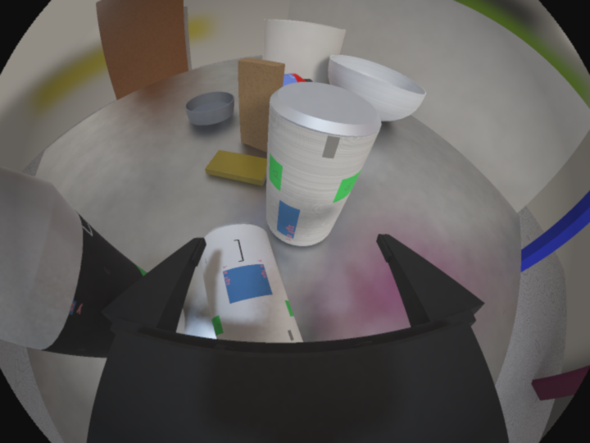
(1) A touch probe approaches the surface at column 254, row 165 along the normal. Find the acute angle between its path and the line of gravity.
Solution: 0 degrees
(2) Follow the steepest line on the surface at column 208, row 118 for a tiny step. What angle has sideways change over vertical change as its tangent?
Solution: 5 degrees
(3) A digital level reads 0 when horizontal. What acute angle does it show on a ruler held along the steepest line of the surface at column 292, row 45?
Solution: 88 degrees
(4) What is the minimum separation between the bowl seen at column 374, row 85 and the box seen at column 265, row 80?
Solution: 6 in
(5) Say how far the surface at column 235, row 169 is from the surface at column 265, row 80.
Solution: 4 in
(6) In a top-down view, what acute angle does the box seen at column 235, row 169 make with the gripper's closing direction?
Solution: 14 degrees
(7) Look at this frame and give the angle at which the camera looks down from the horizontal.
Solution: 56 degrees
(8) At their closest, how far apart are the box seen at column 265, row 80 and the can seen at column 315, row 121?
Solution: 3 in
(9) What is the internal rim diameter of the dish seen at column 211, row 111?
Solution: 3 in
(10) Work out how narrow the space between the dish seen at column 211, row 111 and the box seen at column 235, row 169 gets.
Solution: 3 in
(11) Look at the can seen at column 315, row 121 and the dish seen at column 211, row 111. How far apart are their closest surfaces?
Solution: 7 in
